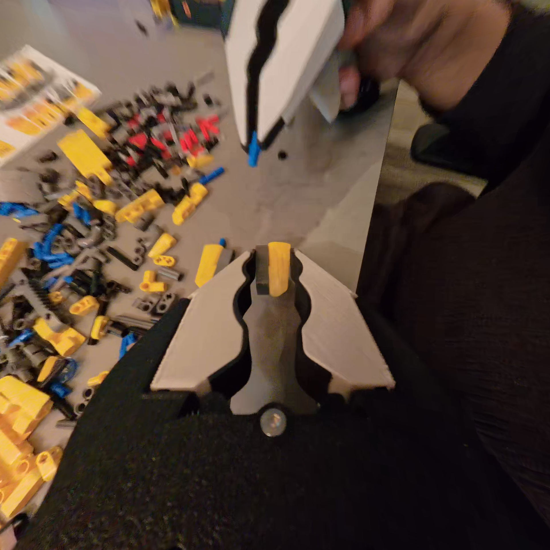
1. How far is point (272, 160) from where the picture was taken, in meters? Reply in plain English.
Relative to the camera, point (272, 160) sits at a depth of 0.208m.
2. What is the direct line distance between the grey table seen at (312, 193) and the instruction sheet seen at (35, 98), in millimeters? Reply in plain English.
The distance separating the grey table seen at (312, 193) and the instruction sheet seen at (35, 98) is roughly 308mm.
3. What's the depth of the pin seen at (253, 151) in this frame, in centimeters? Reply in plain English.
The pin seen at (253, 151) is at a depth of 11.3cm.
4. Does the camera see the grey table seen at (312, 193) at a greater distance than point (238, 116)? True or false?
True.
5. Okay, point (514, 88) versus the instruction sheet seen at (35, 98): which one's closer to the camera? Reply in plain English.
Of point (514, 88) and the instruction sheet seen at (35, 98), the camera is closer to point (514, 88).
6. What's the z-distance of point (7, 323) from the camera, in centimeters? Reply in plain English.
Point (7, 323) is at a depth of 16.4cm.
